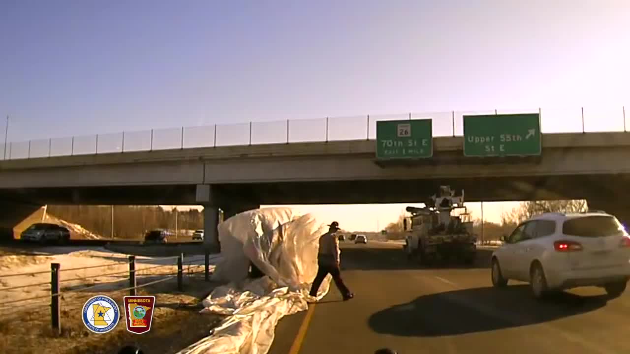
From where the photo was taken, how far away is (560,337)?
913 centimetres

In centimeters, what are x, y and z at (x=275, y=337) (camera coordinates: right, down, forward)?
(-63, 258, 951)

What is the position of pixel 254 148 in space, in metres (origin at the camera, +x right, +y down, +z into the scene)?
(-4.08, -1.90, 39.84)

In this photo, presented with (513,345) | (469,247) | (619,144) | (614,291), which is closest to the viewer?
(513,345)

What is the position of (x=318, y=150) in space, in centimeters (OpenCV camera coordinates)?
(21, -171, 3844)

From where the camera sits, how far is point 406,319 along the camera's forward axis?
36.3ft

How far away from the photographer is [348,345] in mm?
8758

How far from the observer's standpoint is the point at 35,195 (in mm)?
54938

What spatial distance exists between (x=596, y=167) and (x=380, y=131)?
13.0 meters

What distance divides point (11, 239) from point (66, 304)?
50442 mm

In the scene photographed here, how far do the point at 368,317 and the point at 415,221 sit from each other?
74.6 ft

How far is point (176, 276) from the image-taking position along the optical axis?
54.2ft

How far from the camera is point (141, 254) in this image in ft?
127

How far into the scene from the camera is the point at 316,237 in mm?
17594

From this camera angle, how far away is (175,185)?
4281cm

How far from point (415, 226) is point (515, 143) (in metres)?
7.91

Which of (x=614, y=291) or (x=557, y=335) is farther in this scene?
(x=614, y=291)

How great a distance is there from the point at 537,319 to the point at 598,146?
27962mm

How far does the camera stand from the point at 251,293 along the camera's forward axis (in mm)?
14344

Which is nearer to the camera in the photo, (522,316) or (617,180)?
(522,316)

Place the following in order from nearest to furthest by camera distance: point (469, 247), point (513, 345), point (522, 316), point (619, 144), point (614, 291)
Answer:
point (513, 345) → point (522, 316) → point (614, 291) → point (469, 247) → point (619, 144)

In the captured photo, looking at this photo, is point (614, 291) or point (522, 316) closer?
point (522, 316)

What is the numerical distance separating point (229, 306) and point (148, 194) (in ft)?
142
